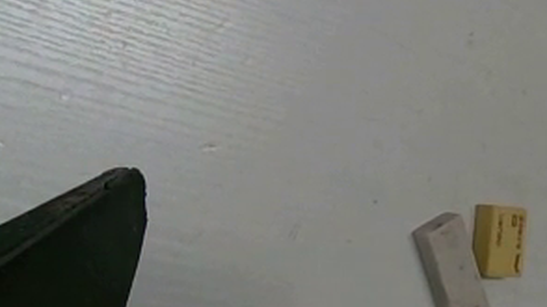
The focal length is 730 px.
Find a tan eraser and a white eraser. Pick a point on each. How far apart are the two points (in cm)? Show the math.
Tan eraser: at (499, 239), depth ≈ 33.4 cm
White eraser: at (451, 276), depth ≈ 31.9 cm
Difference across the image ≈ 2.7 cm
Depth difference = 33.4 - 31.9 = 1.5 cm
Total distance = √(difference across the image² + depth difference²) = √(2.7² + 1.5²) = 3.1 cm
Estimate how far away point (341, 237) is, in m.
0.301
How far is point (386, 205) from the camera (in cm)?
31.3
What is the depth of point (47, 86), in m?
0.242
